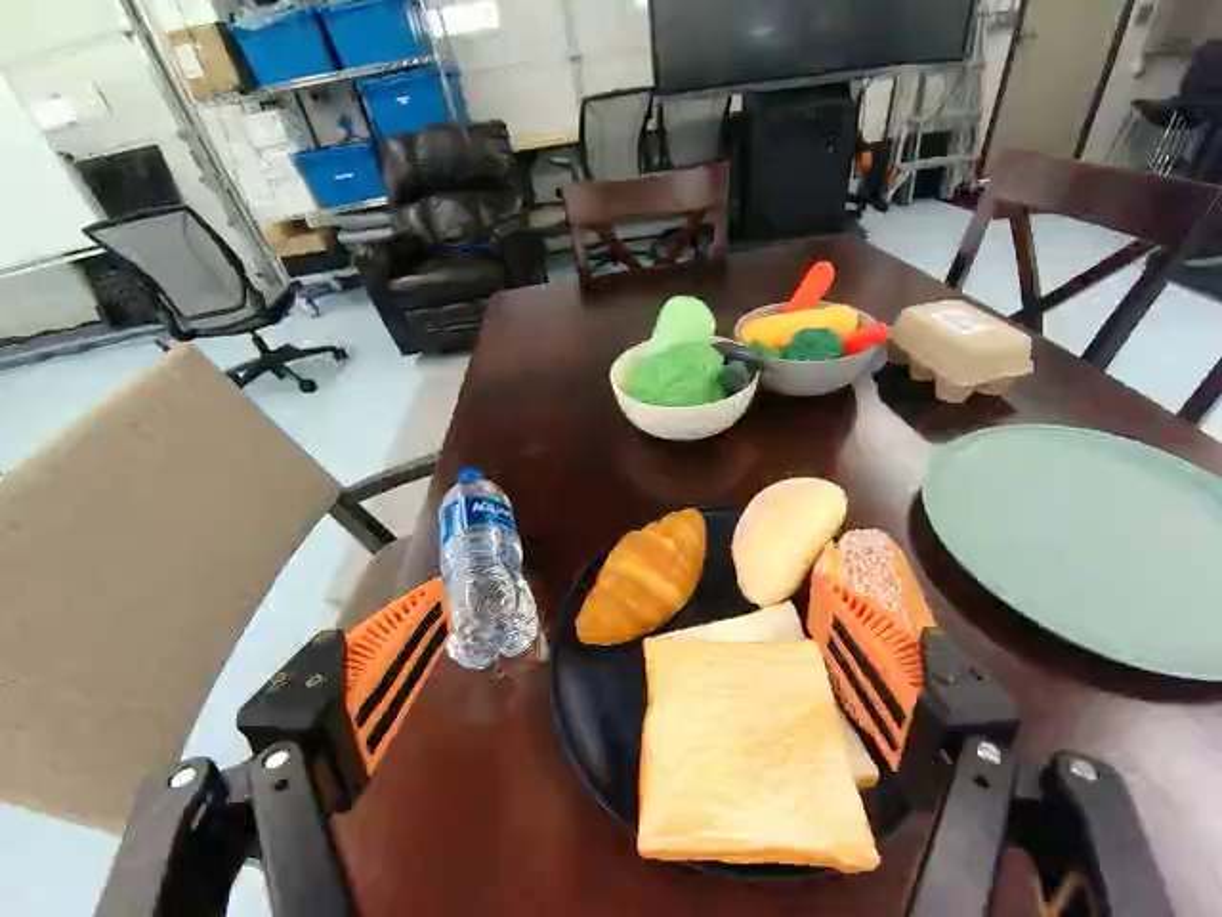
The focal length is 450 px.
Estimate the distance that separates the black plate @ (596, 679) and the green plate @ (1089, 530).
Answer:
About 16.1 inches.
The green plate @ (1089, 530) is how far from the camera?
Answer:
About 14.1 inches.
Determine the length of the golden croissant.
Answer:
About 5.1 inches.
Let me know the depth of the black plate @ (596, 679).
Answer:
About 12.2 inches.
How wide must the gripper open to fit around the golden croissant?
Answer:
About 2.5 inches.
